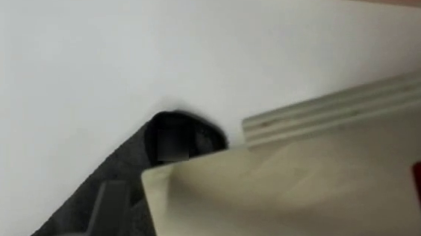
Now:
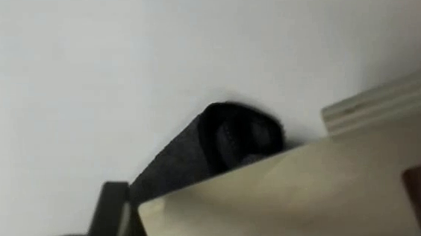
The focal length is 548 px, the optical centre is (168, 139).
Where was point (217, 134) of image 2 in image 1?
[161, 142]
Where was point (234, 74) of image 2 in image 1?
[185, 84]
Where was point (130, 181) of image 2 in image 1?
[83, 179]
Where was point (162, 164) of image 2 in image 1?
[110, 168]
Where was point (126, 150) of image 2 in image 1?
[83, 149]
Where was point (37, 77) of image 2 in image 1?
[0, 73]
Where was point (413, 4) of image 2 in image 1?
[352, 29]
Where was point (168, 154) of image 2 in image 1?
[117, 157]
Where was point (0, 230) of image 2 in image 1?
out of view
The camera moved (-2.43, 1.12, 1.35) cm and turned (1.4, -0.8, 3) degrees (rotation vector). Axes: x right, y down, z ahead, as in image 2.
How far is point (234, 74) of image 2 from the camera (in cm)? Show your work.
Same point in image 1: (185, 84)
Lens distortion: small
Corrected for the turn = (185, 84) rotated by (-1.4, 0.8, -3) degrees = (190, 96)
Parallax in x = 190 - 234 = -44 px
Pixels from centre = 190 - 168 = 22 px
Depth = (focal length * move right - pixels from centre * move ahead) / parallax = (548 * (-2.43) - 22 * 1.35) / (-44) = (-1331.64 - 29.7) / (-44) = -1361.34 / (-44) = 30.9 cm
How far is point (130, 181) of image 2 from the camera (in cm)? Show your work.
Same point in image 1: (83, 179)
Lens distortion: small
Corrected for the turn = (83, 179) rotated by (-1.4, 0.8, -3) degrees = (93, 197)
Parallax in x = 93 - 130 = -37 px
Pixels from centre = 93 - 168 = -75 px
Depth = (focal length * move right - pixels from centre * move ahead) / parallax = (548 * (-2.43) - (-75) * 1.35) / (-37) = (-1331.64 - (-101.25)) / (-37) = -1230.39 / (-37) = 33.3 cm
